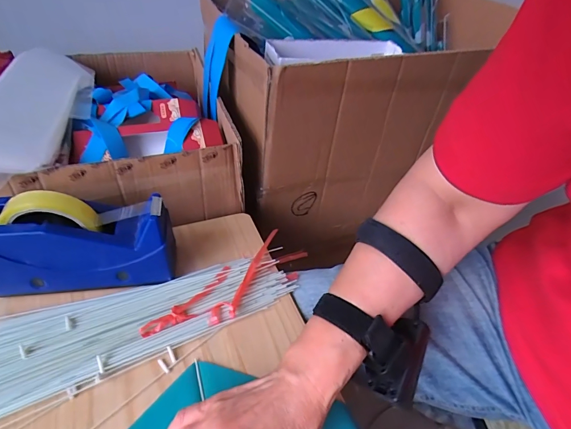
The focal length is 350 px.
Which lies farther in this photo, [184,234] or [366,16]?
[366,16]

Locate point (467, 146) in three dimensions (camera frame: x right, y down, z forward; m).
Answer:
(0.130, -0.049, 0.271)

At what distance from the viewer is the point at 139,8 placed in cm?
64.8

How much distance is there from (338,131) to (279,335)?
31.0 cm

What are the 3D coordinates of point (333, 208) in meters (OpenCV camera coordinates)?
(0.084, -0.010, 0.647)

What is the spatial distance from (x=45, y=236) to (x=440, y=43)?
93.5 centimetres

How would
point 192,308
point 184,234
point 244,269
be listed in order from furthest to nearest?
point 184,234 → point 244,269 → point 192,308

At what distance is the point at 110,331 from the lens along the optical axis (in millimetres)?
355

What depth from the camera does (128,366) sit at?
33.5 centimetres

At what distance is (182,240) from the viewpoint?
1.544ft

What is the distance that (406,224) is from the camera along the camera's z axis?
0.297m

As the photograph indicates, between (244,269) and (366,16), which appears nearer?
(244,269)

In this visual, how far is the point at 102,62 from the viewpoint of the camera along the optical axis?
679 mm

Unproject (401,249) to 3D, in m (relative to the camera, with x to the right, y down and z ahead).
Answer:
(0.089, 0.028, 0.288)

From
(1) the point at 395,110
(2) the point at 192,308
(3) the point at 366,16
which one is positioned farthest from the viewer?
(3) the point at 366,16

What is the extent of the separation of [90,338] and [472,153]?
384 millimetres

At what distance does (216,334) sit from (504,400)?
309mm

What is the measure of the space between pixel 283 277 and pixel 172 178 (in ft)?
0.637

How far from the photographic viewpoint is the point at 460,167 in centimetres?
27.7

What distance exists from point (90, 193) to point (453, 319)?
452 millimetres

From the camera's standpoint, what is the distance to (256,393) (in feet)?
0.900

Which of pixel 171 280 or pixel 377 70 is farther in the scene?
pixel 377 70

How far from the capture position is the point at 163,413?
0.307 metres
